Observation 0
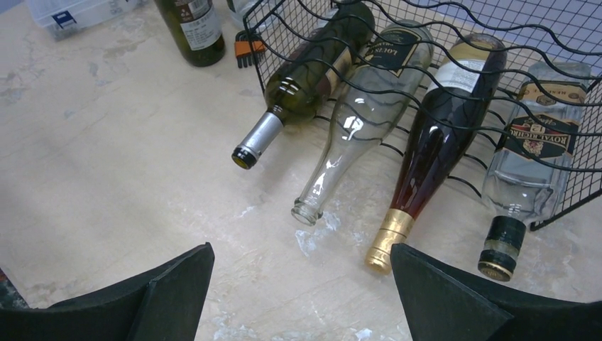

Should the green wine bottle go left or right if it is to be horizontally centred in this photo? right
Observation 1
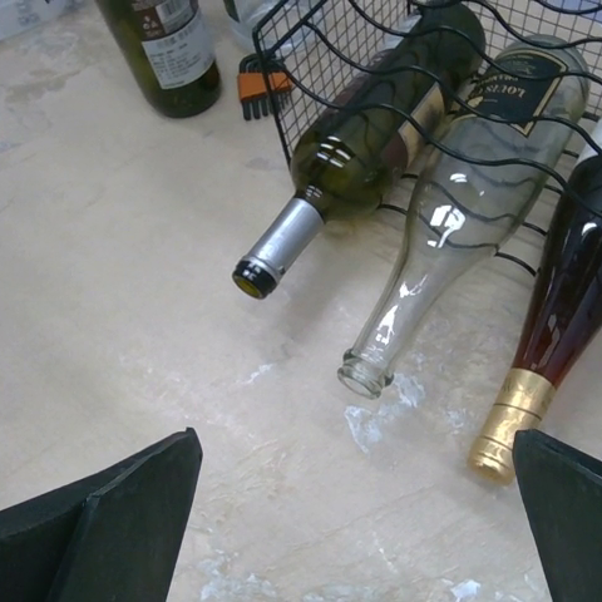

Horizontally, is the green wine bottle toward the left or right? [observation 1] left
